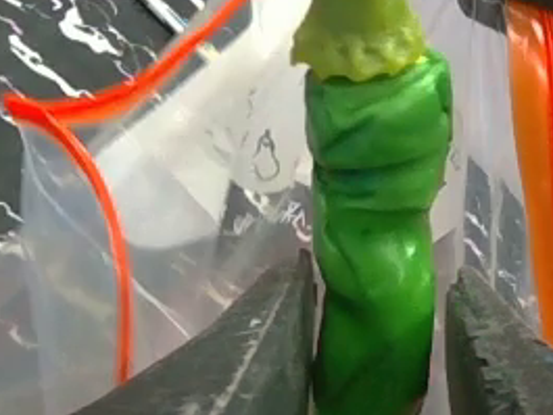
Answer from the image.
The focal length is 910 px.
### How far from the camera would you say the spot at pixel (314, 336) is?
13.3 cm

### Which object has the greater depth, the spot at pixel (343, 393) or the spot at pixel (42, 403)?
the spot at pixel (42, 403)

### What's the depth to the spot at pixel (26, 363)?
38.4 cm

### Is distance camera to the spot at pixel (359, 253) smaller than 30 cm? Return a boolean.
true

